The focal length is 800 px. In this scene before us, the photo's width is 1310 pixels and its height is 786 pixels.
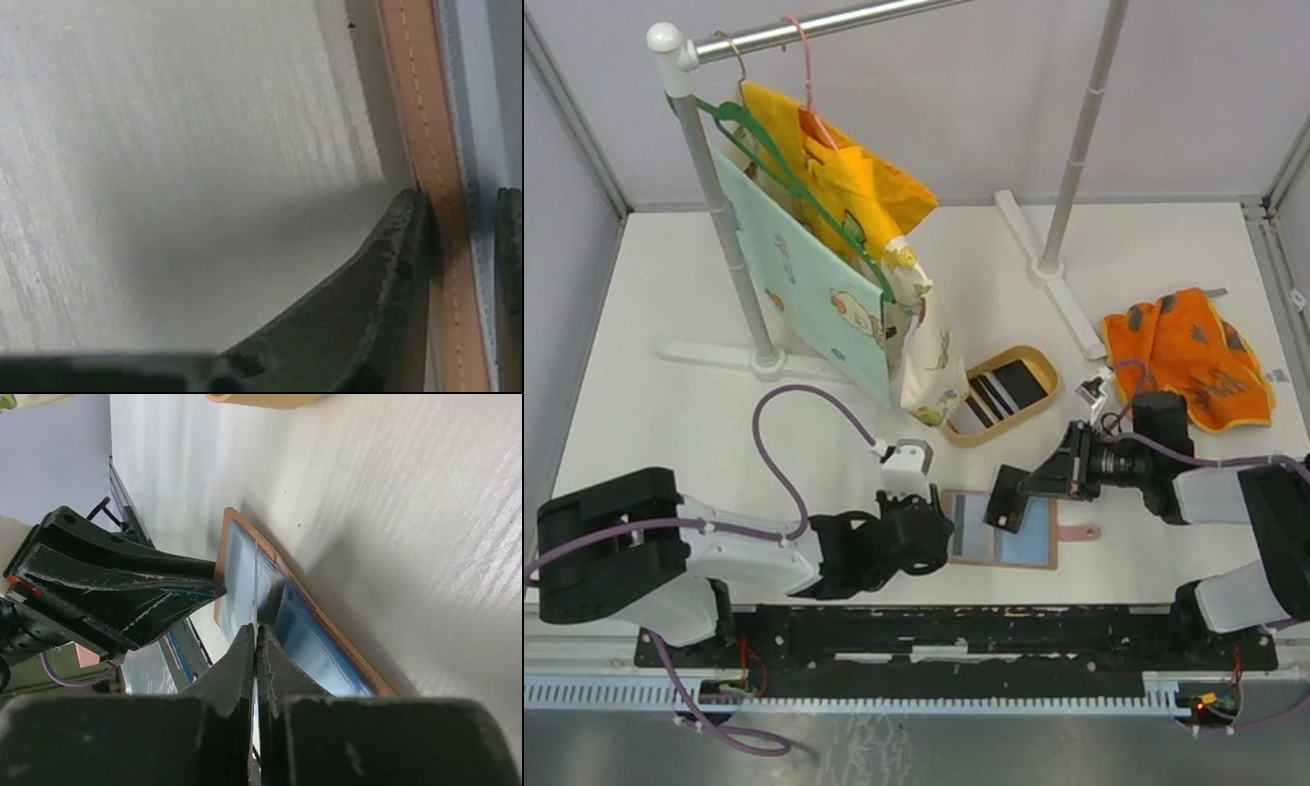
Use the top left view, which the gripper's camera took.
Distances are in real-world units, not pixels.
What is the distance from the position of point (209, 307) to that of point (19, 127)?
43 millimetres

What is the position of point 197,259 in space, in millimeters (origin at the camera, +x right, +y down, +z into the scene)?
(-10, 11, 149)

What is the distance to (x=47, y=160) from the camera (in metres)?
0.14

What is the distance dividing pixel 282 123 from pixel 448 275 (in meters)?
0.04

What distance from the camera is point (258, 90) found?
5.76 inches

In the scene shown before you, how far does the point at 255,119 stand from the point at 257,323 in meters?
0.04

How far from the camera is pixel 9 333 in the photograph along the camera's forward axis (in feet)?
0.48

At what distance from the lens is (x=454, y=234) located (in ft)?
0.48

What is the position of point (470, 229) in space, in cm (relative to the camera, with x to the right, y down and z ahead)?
(3.9, 0.7, 14.6)

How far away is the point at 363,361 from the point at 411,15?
83 mm

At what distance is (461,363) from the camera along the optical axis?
0.494 ft

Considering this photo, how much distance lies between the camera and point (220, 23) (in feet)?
0.47

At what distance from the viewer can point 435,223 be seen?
0.14m

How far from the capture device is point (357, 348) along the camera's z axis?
0.266 feet

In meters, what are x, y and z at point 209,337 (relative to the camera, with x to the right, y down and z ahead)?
(-0.008, 0.024, 0.151)

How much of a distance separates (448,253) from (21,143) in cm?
7.4

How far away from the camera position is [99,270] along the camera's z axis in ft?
0.48
